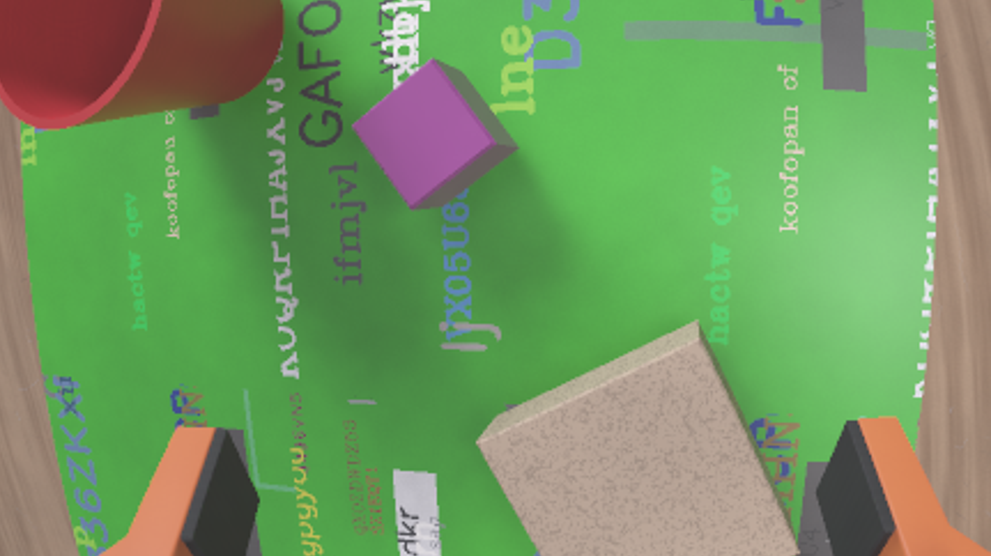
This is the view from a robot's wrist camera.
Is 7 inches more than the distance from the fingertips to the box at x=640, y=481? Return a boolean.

True

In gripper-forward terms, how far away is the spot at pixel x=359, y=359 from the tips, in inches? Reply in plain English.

The axial distance from the jaws to the spot at pixel x=359, y=359 is 4.0 inches.

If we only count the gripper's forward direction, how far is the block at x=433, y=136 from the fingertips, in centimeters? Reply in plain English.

The block at x=433, y=136 lies ahead of the gripper tips, along the gripper axis, by 10.4 centimeters.

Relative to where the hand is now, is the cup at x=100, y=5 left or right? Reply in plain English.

With respect to the fingers, the cup at x=100, y=5 is located on the left.

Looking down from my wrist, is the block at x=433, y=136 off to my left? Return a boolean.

True

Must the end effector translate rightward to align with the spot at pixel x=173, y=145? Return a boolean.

False

